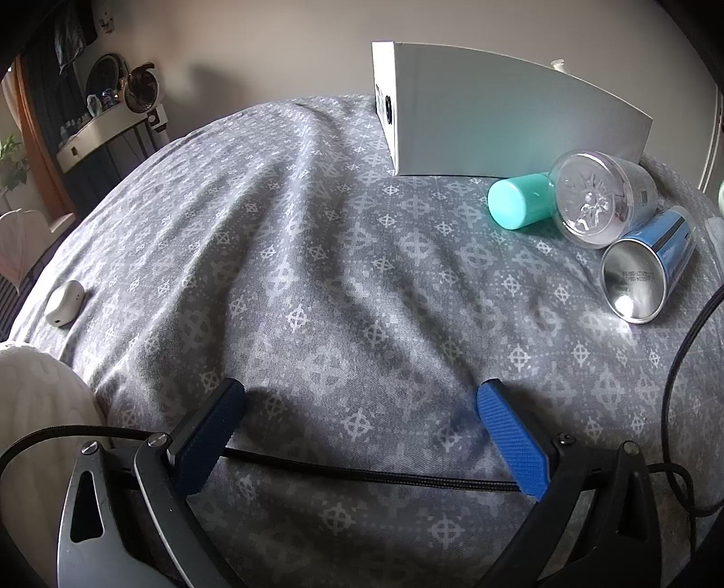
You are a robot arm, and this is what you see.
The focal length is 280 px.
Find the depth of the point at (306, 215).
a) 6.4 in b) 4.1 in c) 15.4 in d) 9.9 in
a
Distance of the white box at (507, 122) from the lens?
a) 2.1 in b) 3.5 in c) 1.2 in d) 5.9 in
d
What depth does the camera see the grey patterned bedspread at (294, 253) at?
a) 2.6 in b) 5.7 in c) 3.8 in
b
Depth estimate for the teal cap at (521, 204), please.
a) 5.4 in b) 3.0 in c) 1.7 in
a
